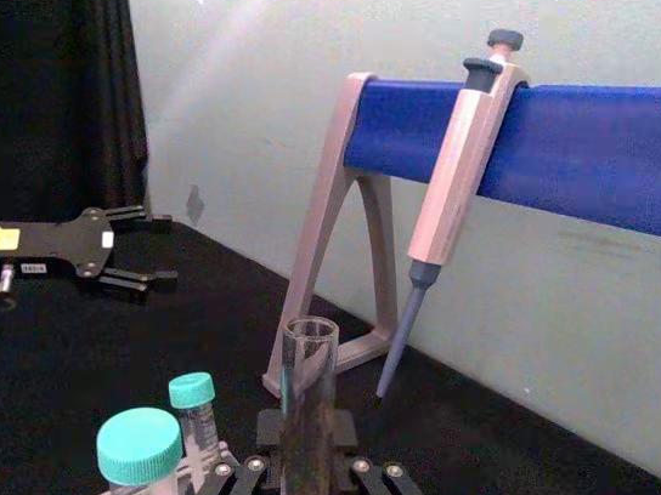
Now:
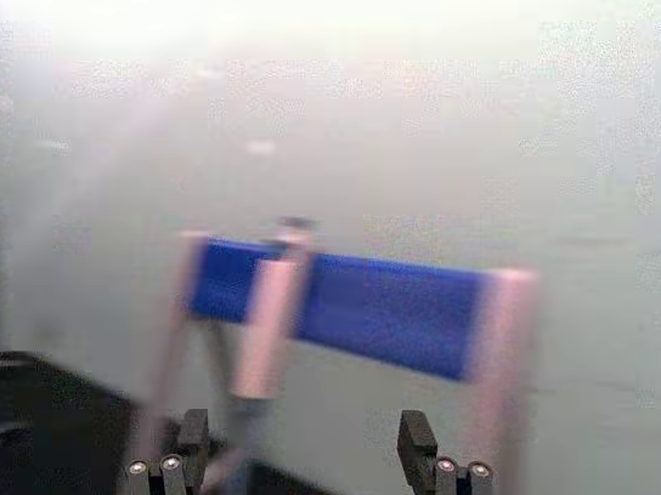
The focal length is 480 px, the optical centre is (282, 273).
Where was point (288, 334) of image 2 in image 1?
[475, 188]
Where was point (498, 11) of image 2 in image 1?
out of view
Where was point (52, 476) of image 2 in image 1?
[201, 329]
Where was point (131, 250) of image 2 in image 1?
[278, 110]
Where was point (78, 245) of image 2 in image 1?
[223, 107]
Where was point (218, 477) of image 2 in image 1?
[359, 353]
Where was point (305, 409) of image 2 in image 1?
[466, 290]
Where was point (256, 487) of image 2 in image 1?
[403, 365]
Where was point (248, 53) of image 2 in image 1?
out of view
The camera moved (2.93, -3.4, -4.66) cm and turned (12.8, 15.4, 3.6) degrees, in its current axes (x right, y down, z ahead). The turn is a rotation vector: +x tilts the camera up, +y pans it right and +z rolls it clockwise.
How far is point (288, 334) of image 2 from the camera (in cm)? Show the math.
In image 1: (475, 188)
Lens distortion: small
Without the rotation = (475, 188) rotated by (-12.8, -15.4, -3.6) degrees = (333, 292)
Disparity in x = 333 - 288 = 45 px
Pixels from centre = 333 - 282 = 51 px
Depth = (focal length * move right - pixels from centre * move ahead) / disparity = (480 * 2.93 - 51 * (-4.66)) / 45 = (1406.4 - (-237.66)) / 45 = 1644.06 / 45 = 36.5 cm
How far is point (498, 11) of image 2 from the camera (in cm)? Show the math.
In image 1: out of view, so can't triangulate
Depth ≈ 36.9 cm
